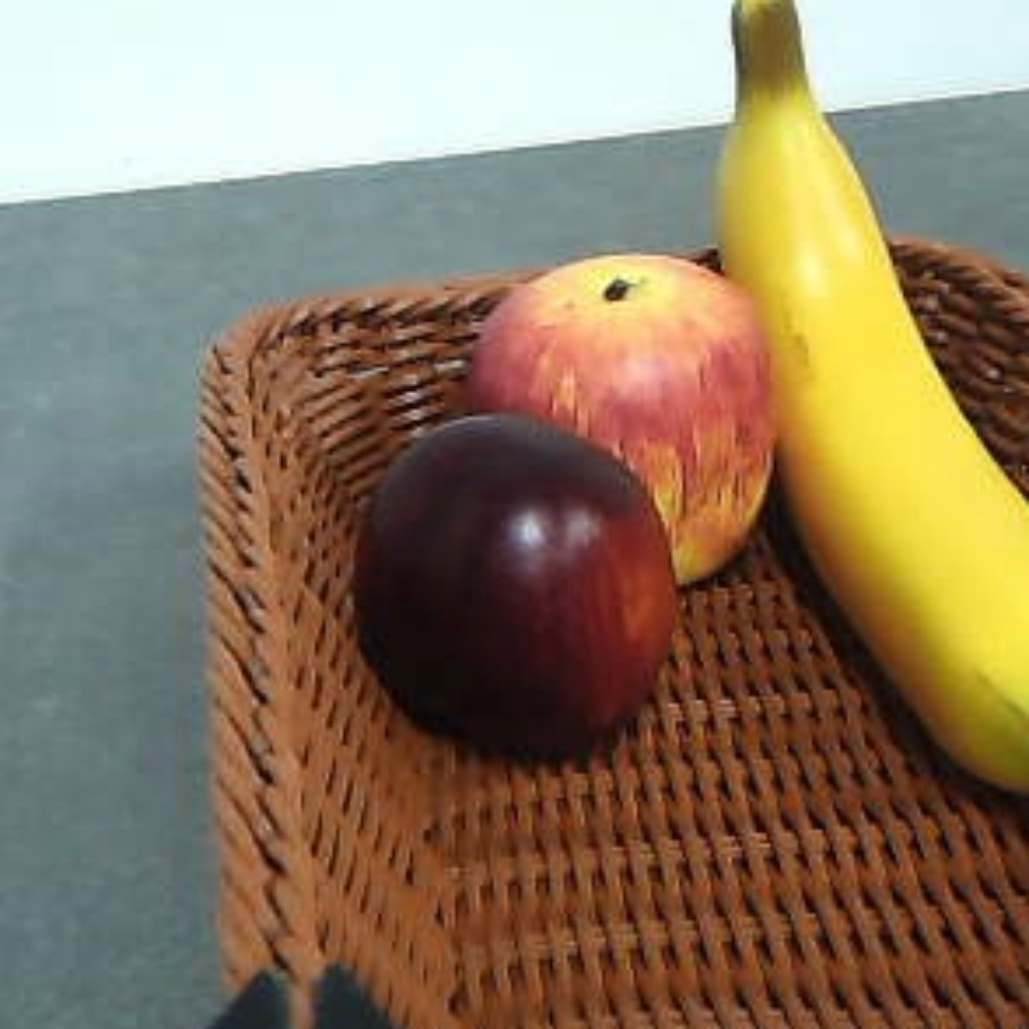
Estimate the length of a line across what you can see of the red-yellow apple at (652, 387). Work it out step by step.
Actual size ≈ 6.9 cm
Edges: (530, 281), (766, 485)
Size in pixels = √((766 − 530)² + (485 − 281)²) = 312 px
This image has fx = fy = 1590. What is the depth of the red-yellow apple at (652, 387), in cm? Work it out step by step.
Distance from the camera = focal length × actual size ÷ size in pixels = 1590 × 6.9 ÷ 312 = 35.2 cm
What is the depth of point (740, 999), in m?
0.269
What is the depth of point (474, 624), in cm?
30.1
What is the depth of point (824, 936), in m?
0.278
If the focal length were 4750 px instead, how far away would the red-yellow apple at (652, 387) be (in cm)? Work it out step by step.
Distance from the camera = focal length × actual size ÷ size in pixels = 4750 × 6.9 ÷ 312 = 105.0 cm
